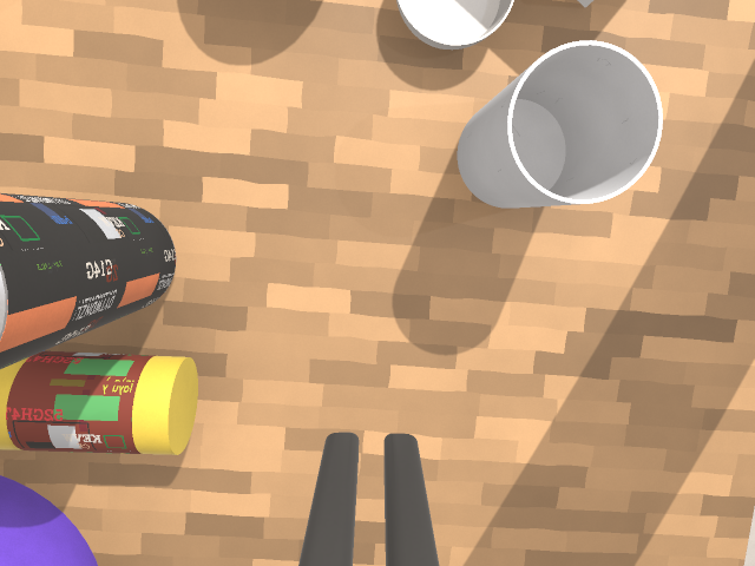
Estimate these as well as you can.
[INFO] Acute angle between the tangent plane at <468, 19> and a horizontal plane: 0°
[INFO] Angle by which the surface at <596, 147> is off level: 90°
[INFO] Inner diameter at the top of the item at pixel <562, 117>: 5 centimetres
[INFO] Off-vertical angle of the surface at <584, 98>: 0°
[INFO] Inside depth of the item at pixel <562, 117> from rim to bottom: 8 centimetres
